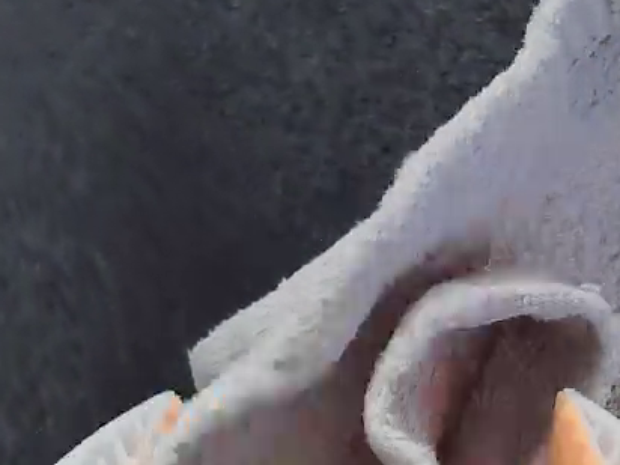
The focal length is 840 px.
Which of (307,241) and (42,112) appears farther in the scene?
(42,112)

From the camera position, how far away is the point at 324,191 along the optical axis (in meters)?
0.203

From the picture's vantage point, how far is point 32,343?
8.90 inches

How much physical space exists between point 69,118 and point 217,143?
6.3 cm

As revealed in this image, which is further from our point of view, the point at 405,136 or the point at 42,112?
the point at 42,112

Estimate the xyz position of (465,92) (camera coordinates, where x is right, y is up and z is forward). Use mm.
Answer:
(37, 34, 197)

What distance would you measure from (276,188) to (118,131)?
0.063m

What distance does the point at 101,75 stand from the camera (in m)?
0.256

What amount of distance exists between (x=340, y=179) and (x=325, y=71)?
0.034 meters

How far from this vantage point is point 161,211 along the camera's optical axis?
0.730 ft

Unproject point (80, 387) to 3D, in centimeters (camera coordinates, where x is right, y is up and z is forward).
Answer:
(-6.2, -4.1, 21.3)

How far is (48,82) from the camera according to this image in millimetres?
268

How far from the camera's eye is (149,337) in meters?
0.209

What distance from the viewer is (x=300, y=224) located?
0.664 ft

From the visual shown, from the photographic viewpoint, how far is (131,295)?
21.6cm

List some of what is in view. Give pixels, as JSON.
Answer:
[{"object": "towel", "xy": [587, 191]}]

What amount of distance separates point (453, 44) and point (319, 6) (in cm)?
4.5

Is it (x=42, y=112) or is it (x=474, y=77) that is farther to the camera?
(x=42, y=112)
